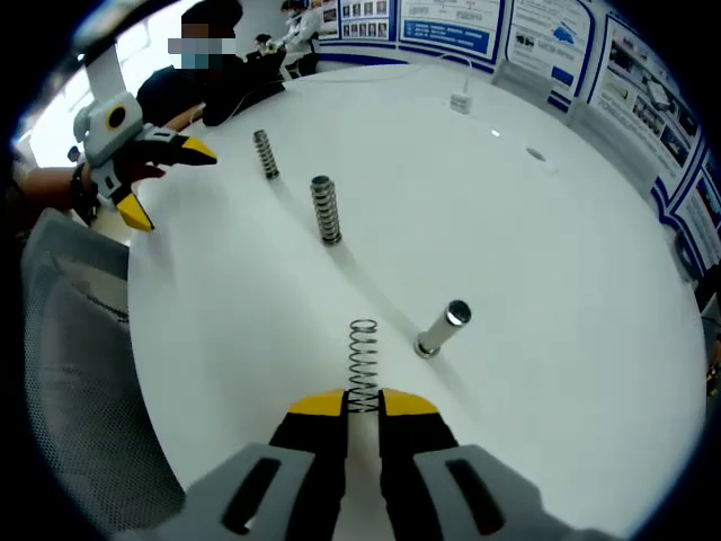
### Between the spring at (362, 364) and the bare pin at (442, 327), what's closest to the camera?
bare pin

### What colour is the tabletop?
The tabletop is white.

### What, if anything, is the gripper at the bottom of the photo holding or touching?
A thin metal coil spring

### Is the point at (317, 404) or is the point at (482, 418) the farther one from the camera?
point at (482, 418)

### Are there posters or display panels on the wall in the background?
Yes, there are posters or display panels on the wall in the background.

